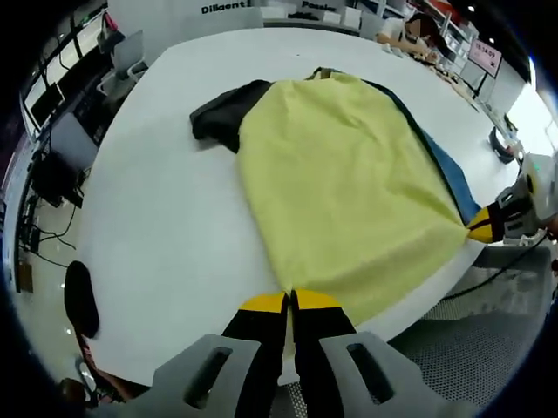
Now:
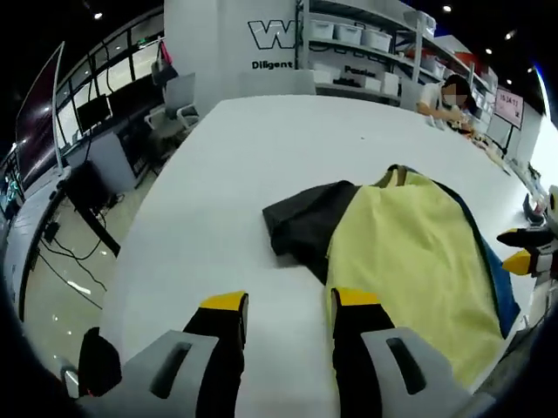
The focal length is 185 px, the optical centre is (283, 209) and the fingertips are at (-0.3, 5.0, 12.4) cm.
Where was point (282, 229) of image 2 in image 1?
[200, 118]
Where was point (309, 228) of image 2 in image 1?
[224, 114]
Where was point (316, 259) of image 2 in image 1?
[231, 136]
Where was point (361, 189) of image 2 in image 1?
[275, 84]
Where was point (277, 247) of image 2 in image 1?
[197, 133]
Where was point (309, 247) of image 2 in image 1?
[224, 126]
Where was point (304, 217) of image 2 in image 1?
[221, 107]
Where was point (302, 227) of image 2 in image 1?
[218, 114]
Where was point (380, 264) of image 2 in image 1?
[293, 133]
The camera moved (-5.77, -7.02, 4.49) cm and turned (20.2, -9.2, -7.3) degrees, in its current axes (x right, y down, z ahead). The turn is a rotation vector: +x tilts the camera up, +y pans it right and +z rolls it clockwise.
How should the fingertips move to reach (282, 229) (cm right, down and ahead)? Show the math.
Match in image 1: (200, 118)
Lens distortion: too large to triangulate
Depth ≈ 19.2 cm
Right of the camera = (x − centre x) × depth ÷ focal length = (282 − 283) × 19.2 ÷ 185 = -0.1 cm
Down from the camera = (y − centre y) × depth ÷ focal length = (229 − 209) × 19.2 ÷ 185 = 2.1 cm
From the fingertips = (right, down, depth) − fingertips = (-0.1, 2.1, 19.2) − (-0.3, 5.0, 12.4) = (0.2, -2.9, 6.8) cm
Between the fingers? no
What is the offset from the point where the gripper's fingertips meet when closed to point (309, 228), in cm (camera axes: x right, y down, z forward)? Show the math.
Match in image 1: (224, 114)
Lens distortion: too large to triangulate
Depth ≈ 20.0 cm
Right of the camera = (x − centre x) × depth ÷ focal length = (309 − 283) × 20.0 ÷ 185 = 2.8 cm
Down from the camera = (y − centre y) × depth ÷ focal length = (228 − 209) × 20.0 ÷ 185 = 2.1 cm
From the fingertips = (right, down, depth) − fingertips = (2.8, 2.1, 20.0) − (-0.3, 5.0, 12.4) = (3.1, -2.9, 7.6) cm
Between the fingers? no
